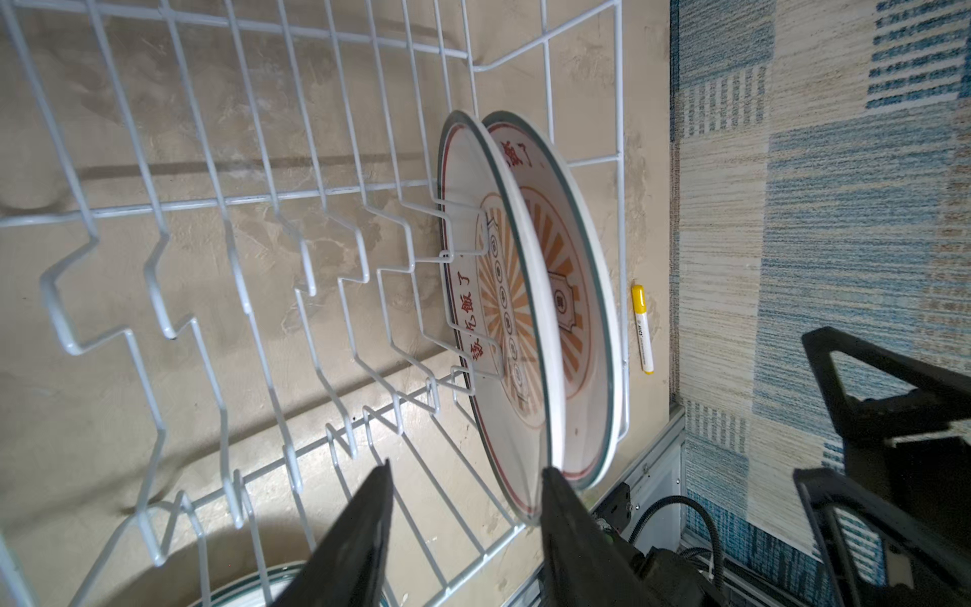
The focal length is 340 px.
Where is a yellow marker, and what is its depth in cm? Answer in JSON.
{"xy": [638, 296], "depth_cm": 47.1}
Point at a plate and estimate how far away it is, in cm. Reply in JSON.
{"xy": [581, 287], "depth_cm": 13.3}
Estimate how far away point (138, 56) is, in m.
0.17
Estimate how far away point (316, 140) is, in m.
0.22
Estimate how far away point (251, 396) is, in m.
0.22
